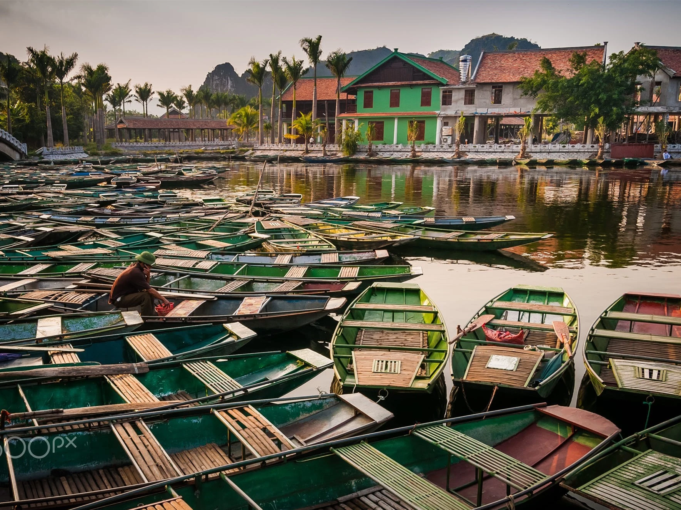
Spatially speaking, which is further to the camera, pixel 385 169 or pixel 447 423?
pixel 385 169

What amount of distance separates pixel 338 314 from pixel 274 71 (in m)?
59.7

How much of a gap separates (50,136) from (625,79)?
5597 centimetres

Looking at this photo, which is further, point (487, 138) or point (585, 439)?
point (487, 138)

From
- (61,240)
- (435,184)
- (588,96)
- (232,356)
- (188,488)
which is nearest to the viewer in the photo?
(188,488)

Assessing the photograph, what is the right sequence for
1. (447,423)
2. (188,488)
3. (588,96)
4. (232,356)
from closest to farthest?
(188,488), (447,423), (232,356), (588,96)

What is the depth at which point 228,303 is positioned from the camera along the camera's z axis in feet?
37.7

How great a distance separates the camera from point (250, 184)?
4405 centimetres

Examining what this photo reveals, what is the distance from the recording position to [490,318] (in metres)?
10.3

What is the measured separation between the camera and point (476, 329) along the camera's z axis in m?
10.3

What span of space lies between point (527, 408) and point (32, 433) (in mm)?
5674

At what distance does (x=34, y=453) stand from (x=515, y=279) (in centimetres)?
1366

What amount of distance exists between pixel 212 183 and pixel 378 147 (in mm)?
25508

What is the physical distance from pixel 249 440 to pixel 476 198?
3016 cm

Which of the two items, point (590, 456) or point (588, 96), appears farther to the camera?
point (588, 96)

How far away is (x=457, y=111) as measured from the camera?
5969cm

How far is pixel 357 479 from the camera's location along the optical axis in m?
5.95

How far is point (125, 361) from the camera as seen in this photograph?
916 cm

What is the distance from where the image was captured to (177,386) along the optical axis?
8.17 metres

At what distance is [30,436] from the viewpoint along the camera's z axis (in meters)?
5.95

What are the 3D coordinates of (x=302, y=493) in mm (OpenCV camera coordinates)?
(-382, 2377, 5673)

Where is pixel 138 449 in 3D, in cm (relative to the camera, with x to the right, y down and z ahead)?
(-204, 198, 578)

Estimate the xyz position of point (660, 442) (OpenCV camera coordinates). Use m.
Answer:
(3.75, 2.20, 6.67)
